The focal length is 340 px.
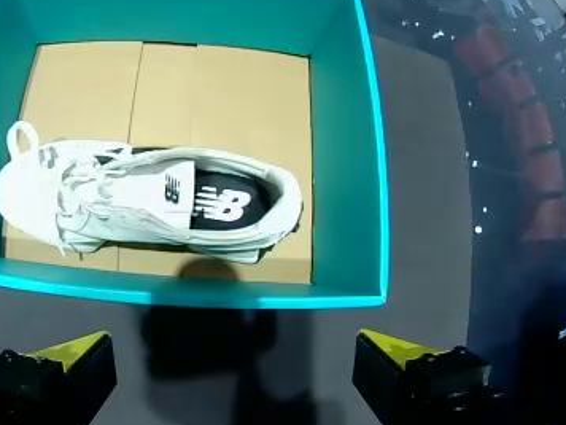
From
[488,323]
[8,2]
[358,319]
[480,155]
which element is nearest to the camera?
[8,2]

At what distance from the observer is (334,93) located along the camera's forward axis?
33.5 cm

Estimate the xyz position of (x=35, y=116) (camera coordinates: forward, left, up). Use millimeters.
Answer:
(296, 275, 112)

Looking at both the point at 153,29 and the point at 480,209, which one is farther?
the point at 480,209

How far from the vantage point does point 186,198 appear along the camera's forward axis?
0.243 m

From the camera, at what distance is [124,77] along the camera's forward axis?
33.4 centimetres

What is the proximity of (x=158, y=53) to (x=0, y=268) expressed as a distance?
0.293 metres

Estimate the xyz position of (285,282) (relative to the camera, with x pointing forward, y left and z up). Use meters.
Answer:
(0.358, -0.004, -0.075)

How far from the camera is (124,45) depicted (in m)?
0.337

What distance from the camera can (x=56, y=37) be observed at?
29.9 centimetres

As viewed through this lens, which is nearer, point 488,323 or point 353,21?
point 353,21

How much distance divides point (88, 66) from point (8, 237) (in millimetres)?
219

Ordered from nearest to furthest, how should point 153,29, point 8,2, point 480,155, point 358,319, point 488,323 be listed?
point 8,2 → point 153,29 → point 358,319 → point 488,323 → point 480,155

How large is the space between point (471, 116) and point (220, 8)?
0.452m

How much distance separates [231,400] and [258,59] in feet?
1.319

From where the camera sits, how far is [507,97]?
577mm

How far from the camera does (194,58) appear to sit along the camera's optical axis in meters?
0.362

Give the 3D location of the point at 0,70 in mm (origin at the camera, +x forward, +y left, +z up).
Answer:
(231, 280, 150)

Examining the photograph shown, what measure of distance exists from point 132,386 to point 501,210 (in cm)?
61.5

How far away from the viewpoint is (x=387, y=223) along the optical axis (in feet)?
0.826

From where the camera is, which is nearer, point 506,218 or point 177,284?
point 177,284

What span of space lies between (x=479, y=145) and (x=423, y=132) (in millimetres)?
140

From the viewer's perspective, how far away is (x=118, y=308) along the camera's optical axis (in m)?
0.309
